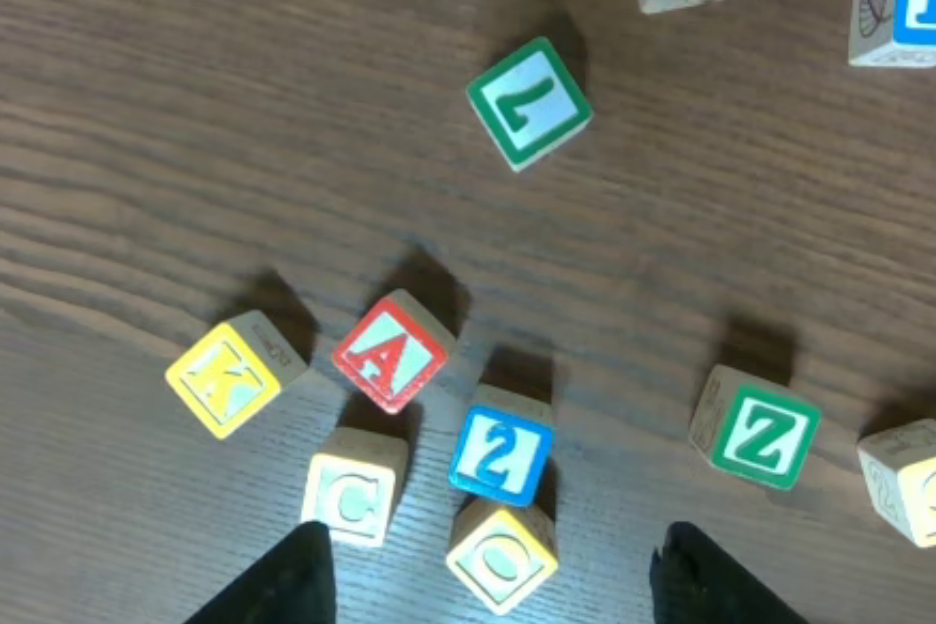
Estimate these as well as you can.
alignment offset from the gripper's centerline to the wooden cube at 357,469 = 4 centimetres to the left, 8 centimetres down
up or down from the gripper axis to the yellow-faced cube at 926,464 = down
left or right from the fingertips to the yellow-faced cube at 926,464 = right
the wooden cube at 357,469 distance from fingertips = 15 centimetres
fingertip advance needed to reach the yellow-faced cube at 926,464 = 11 centimetres
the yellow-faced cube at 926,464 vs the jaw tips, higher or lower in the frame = higher
